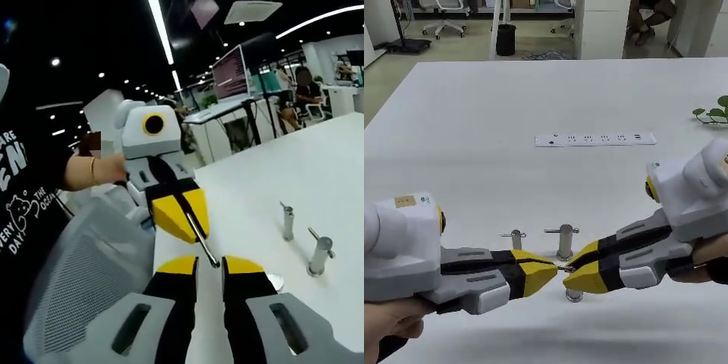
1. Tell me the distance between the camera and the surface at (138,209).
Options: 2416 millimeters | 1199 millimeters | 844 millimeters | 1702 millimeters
844 millimeters
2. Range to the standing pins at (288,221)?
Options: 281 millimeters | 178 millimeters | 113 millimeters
178 millimeters
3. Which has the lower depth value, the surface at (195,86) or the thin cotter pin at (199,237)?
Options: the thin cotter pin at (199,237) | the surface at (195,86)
the thin cotter pin at (199,237)
